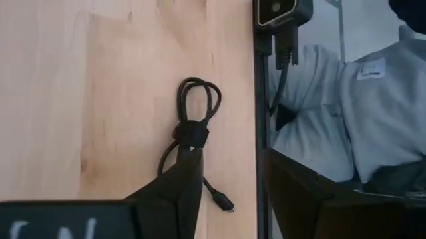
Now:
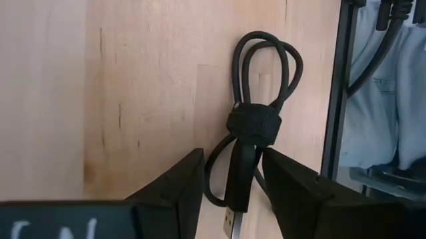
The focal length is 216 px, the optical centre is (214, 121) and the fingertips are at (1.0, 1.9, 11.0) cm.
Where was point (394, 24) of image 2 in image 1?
[284, 66]
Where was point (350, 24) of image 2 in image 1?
[263, 66]
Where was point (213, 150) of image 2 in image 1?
[165, 150]
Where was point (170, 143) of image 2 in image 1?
[137, 146]
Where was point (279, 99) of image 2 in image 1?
[206, 118]
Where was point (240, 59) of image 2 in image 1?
[182, 93]
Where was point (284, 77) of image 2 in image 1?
[209, 104]
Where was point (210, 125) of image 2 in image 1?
[163, 135]
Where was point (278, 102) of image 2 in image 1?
[205, 120]
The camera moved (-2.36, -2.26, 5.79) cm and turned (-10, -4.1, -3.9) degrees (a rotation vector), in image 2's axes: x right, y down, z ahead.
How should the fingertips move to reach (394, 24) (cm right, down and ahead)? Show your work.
In image 1: (284, 66)
Lens distortion: small
Corrected for the turn = (284, 66) rotated by (10, 4.1, 3.9) degrees = (312, 27)
Disparity in x = 312 - 394 = -82 px
Pixels from centre = 312 - 214 = 98 px
Depth = (focal length * move right - pixels from centre * move ahead) / disparity = (216 * (-2.36) - 98 * 5.79) / (-82) = (-509.76 - 567.42) / (-82) = -1077.18 / (-82) = 13.1 cm
Right of the camera = (x - centre x) * depth / focal length = (394 - 214) * 13.1 / 216 = 10.9 cm
Down from the camera = (y - centre y) * depth / focal length = (24 - 121) * 13.1 / 216 = -5.9 cm
From the fingertips = (right, down, depth) - fingertips = (10.9, -5.9, 13.1) - (1.0, 1.9, 11.0) = (9.9, -7.8, 2.1) cm
If I closed now, would that point be between the fingertips? no
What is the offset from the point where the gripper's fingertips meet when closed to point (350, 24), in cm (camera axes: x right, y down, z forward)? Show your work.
In image 1: (263, 66)
Lens distortion: small
Corrected for the turn = (263, 66) rotated by (10, 4.1, 3.9) degrees = (289, 26)
Disparity in x = 289 - 350 = -61 px
Pixels from centre = 289 - 214 = 75 px
Depth = (focal length * move right - pixels from centre * move ahead) / disparity = (216 * (-2.36) - 75 * 5.79) / (-61) = (-509.76 - 434.25) / (-61) = -944.01 / (-61) = 15.5 cm
Right of the camera ~ 9.9 cm
Down from the camera ~ -7.1 cm
From the fingertips = (right, down, depth) - fingertips = (9.9, -7.1, 15.5) - (1.0, 1.9, 11.0) = (8.9, -9.0, 4.5) cm
If I closed now, would that point be between the fingertips? no
